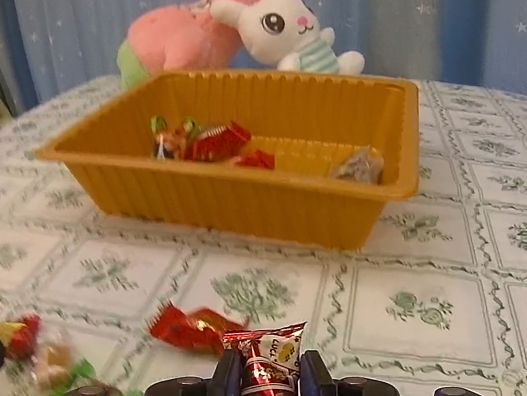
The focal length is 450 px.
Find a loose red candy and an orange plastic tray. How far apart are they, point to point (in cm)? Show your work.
Loose red candy: pixel (196, 327), depth ≈ 21.8 cm
Orange plastic tray: pixel (247, 204), depth ≈ 28.5 cm
Gap in the image plane ≈ 7.1 cm
Depth gap = 28.5 - 21.8 = 6.7 cm
Total distance = √(gap in the image plane² + depth gap²) = √(7.1² + 6.7²) = 9.8 cm
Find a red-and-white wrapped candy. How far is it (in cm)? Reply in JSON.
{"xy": [270, 378], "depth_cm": 13.1}
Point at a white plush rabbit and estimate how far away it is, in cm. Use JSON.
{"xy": [288, 30], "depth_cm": 48.8}
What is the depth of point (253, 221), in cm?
29.8
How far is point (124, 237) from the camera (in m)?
0.318
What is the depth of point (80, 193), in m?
0.377
